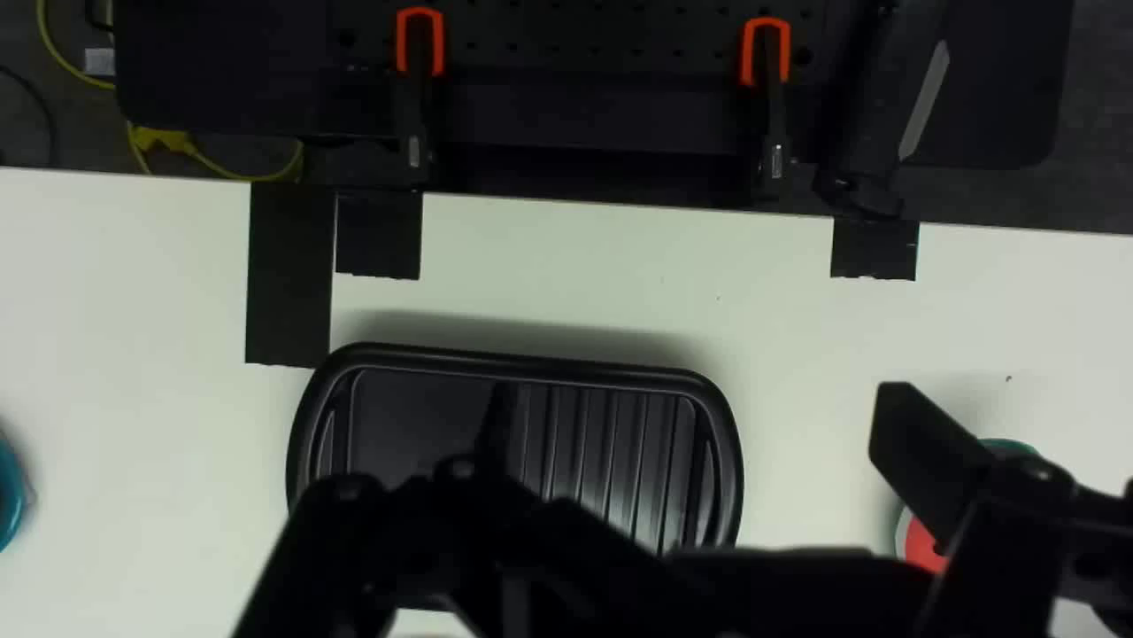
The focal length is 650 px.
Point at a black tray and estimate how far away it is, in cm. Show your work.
Location: (612, 435)
Opposite edges: (297, 415), (741, 470)
Size in pixels = sqrt((741 - 297)^2 + (470 - 415)^2) = 447 px
Physical size: about 25.2 cm
Depth = focal length * physical size / size in pixels = 650 * 25.2 / 447 = 36.6 cm
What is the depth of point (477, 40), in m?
0.402
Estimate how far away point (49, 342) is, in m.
0.387
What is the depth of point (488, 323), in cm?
38.5
